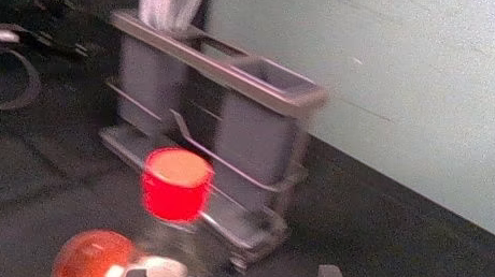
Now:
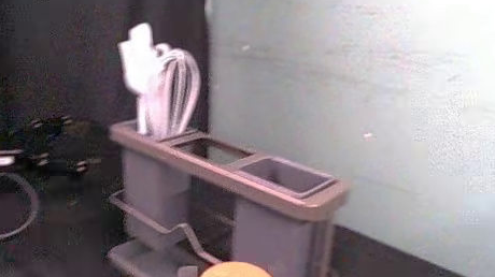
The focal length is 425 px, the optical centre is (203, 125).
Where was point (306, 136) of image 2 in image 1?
[298, 55]
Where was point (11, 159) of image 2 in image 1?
[16, 36]
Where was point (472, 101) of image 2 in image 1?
[463, 38]
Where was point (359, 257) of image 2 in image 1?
[329, 165]
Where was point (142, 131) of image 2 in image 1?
[144, 20]
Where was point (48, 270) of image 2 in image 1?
[45, 142]
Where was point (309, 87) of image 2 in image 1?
[309, 6]
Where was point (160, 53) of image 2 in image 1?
out of view
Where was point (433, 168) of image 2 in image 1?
[412, 98]
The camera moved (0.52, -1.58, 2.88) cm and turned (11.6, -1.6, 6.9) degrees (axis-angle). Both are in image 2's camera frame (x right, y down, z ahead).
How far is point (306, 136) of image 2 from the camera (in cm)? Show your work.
Same point in image 1: (298, 55)
Lens distortion: small
Corrected for the turn = (298, 55) rotated by (-11.6, 1.6, -6.9) degrees = (305, 130)
Disparity in y = 130 − 136 = -6 px, too small to triangulate
Depth by eye ≈ 93.0 cm
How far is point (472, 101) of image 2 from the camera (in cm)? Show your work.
Same point in image 1: (463, 38)
Lens distortion: small
Corrected for the turn = (463, 38) rotated by (-11.6, 1.6, -6.9) degrees = (465, 94)
Disparity in x = 465 − 472 = -7 px, too small to triangulate
Depth by eye ≈ 69.2 cm
